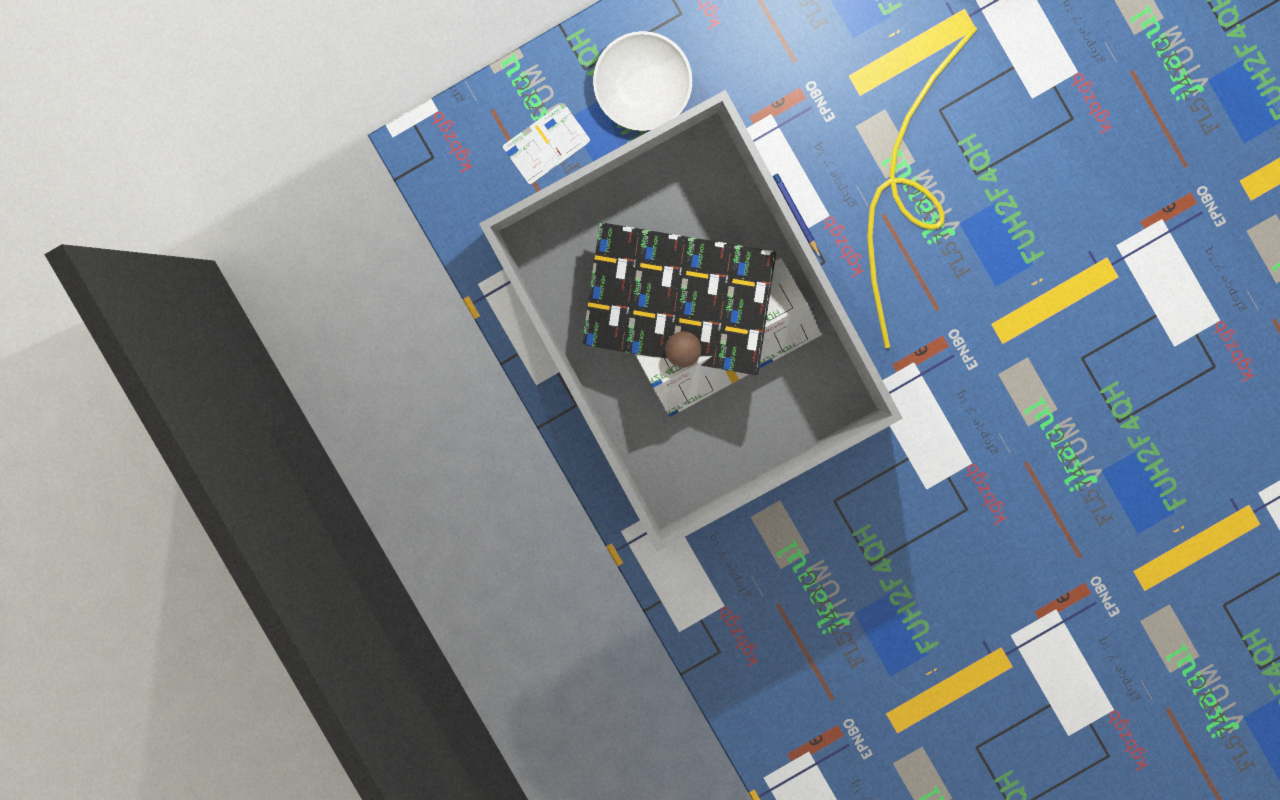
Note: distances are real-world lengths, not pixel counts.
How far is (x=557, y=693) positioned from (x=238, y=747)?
43.0 centimetres

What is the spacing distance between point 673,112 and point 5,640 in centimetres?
126.9

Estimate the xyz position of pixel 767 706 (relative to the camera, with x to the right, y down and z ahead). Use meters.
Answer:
(0.146, 0.350, 3.759)

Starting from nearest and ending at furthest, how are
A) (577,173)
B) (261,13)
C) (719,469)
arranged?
(577,173)
(719,469)
(261,13)

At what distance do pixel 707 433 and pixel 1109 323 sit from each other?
47.4cm

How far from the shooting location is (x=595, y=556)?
4.37 m

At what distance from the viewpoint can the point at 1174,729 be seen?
3.76m

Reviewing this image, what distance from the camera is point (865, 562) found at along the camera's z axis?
3754mm

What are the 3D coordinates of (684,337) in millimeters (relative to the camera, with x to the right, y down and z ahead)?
(49, -69, 3618)

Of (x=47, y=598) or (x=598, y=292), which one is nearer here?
(x=598, y=292)

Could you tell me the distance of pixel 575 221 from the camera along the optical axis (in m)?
3.74

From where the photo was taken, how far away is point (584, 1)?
4.34m

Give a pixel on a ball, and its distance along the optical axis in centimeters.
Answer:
[683, 349], 361.3 centimeters

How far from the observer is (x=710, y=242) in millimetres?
3633

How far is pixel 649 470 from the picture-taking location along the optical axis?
374.8 cm

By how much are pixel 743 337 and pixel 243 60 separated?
1.03m

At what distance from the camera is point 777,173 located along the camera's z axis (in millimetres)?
3735
